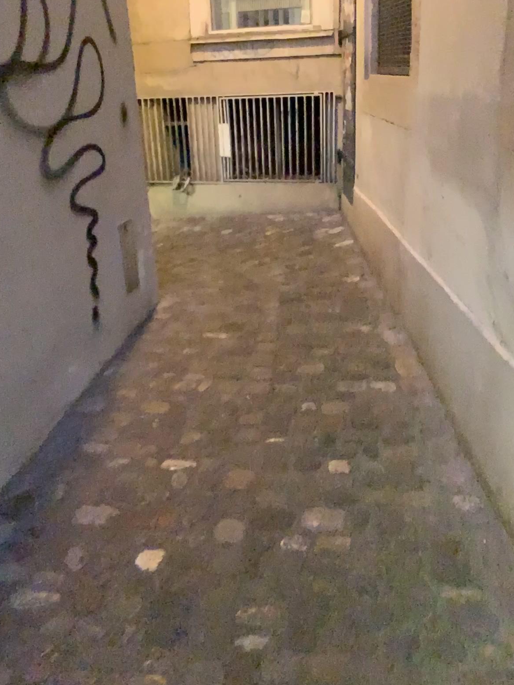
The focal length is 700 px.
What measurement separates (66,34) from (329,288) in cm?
167

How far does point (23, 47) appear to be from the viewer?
2131mm

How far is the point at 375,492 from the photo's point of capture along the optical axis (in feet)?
6.56

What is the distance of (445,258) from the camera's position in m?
2.29

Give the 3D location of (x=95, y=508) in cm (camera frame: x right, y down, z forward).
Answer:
(-46, 47, 199)

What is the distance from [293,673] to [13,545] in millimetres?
828

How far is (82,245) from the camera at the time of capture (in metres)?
2.60

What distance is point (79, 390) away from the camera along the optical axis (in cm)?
257

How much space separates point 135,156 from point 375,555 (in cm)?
204

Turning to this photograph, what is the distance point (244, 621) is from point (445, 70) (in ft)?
5.52

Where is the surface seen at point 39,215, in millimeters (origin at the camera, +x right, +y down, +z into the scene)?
(-700, -408, 2251)

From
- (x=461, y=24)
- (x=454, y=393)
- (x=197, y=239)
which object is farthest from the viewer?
(x=197, y=239)

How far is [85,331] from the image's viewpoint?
104 inches

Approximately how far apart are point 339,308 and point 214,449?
119cm

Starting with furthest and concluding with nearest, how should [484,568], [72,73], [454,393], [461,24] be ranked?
[72,73], [454,393], [461,24], [484,568]

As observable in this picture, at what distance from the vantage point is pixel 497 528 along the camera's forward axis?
1813 mm

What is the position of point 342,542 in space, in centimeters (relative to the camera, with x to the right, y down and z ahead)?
(22, 52, 182)

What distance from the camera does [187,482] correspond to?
2.10 m

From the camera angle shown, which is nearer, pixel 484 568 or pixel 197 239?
pixel 484 568

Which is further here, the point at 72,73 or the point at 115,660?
the point at 72,73

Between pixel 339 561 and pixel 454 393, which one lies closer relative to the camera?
pixel 339 561

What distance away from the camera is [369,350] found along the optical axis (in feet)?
9.08

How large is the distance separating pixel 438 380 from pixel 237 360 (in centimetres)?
79
